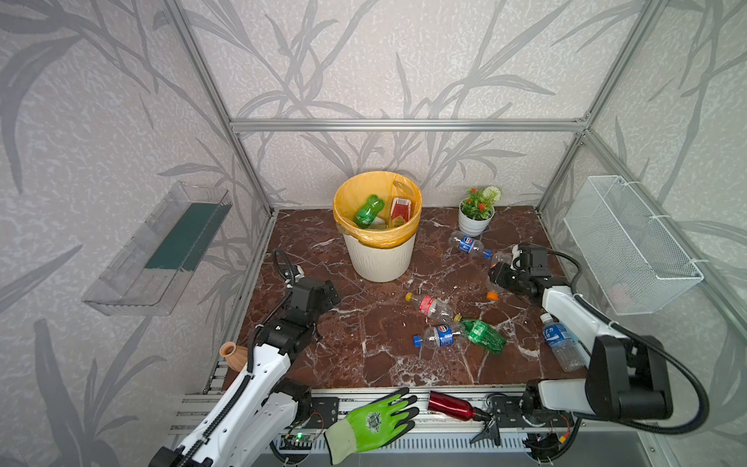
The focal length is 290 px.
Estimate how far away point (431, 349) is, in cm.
85.2
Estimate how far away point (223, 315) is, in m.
0.956
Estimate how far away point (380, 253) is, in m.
0.848
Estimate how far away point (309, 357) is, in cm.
84.6
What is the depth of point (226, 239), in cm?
98.2
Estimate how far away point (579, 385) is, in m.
0.519
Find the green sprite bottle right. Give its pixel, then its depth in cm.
(483, 334), 86.7 cm
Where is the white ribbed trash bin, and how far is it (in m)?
(372, 264), 0.904 m
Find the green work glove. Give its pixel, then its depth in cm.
(386, 417), 73.1 cm
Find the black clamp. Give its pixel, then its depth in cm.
(491, 431), 71.0 cm
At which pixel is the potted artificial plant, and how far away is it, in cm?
(476, 211), 103.6 cm
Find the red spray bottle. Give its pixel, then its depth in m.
(441, 403), 0.726 m
